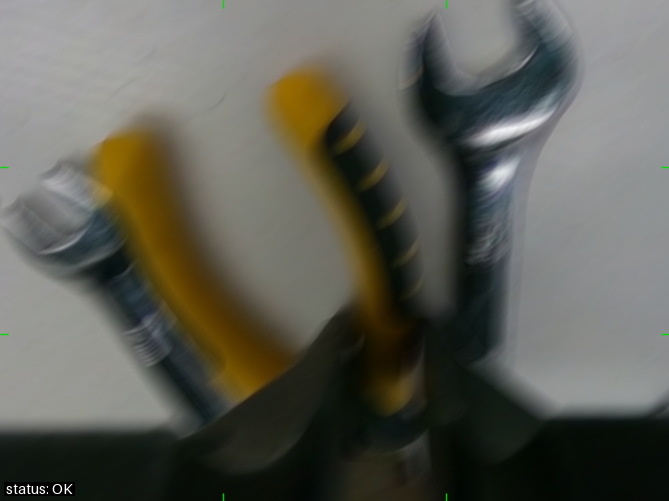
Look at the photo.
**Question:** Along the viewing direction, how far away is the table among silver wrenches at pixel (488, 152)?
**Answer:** approximately 12.2 centimeters

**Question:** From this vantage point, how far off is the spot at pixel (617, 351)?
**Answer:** approximately 15.0 centimeters

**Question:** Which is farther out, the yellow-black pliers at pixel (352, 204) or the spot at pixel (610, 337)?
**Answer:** the spot at pixel (610, 337)

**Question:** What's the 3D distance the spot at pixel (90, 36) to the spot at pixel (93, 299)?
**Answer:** approximately 6.3 centimeters

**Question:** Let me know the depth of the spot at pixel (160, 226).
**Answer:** approximately 12.7 centimeters

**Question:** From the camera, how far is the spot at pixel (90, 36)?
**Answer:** approximately 11.8 centimeters

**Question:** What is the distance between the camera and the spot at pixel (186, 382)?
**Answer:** approximately 15.4 centimeters

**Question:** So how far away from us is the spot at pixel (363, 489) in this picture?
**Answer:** approximately 16.5 centimeters

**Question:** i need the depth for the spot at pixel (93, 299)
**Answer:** approximately 15.1 centimeters

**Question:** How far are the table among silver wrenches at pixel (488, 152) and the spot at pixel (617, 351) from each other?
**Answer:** approximately 6.7 centimeters

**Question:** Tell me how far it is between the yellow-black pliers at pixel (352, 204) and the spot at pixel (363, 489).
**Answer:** approximately 8.6 centimeters

